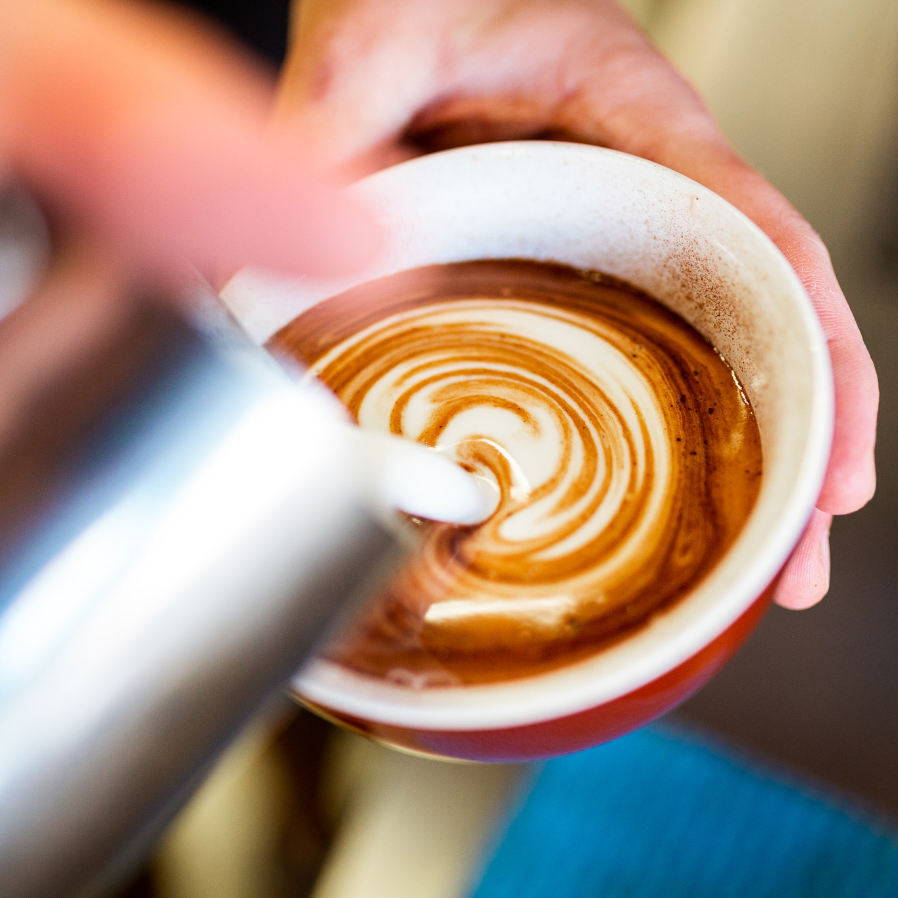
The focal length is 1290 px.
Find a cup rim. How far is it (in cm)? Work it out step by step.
Pixel: (681, 644)
Endpoints: (506, 725), (712, 195)
Apparent span = sqrt((712 - 506)^2 + (725 - 195)^2) = 569 px
Physical span ≈ 8.8 cm
Depth = focal length * physical span / apparent span = 1290 * 8.8 / 569 = 20.0 cm
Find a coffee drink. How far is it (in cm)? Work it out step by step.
Pixel: (548, 454)
Endpoints: (459, 263), (610, 640)
Apparent span = sqrt((610 - 459)^2 + (640 - 263)^2) = 406 px
Physical span ≈ 7.8 cm
Depth = focal length * physical span / apparent span = 1290 * 7.8 / 406 = 24.8 cm
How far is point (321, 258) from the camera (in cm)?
21.7
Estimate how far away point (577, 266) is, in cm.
27.7
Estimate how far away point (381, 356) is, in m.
0.27
